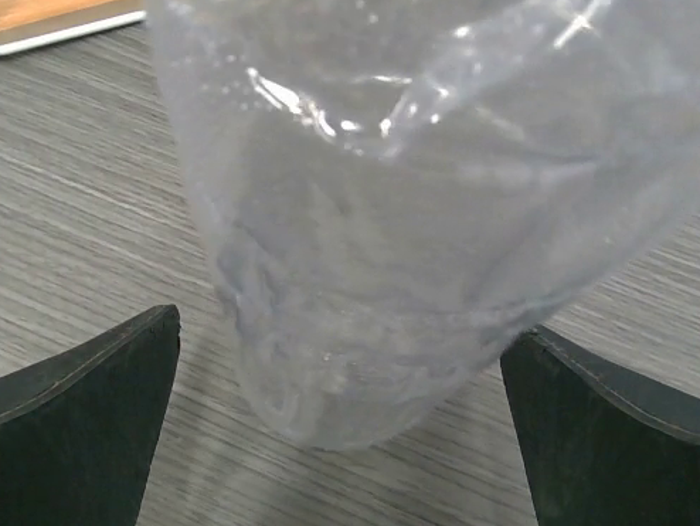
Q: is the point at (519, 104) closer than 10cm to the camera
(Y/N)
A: N
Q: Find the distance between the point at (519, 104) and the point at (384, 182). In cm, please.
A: 7.5cm
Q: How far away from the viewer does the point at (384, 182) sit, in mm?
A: 227mm
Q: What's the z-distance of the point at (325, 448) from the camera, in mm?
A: 170mm
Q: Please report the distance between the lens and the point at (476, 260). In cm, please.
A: 22.0cm
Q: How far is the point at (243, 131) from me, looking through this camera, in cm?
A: 23.1cm
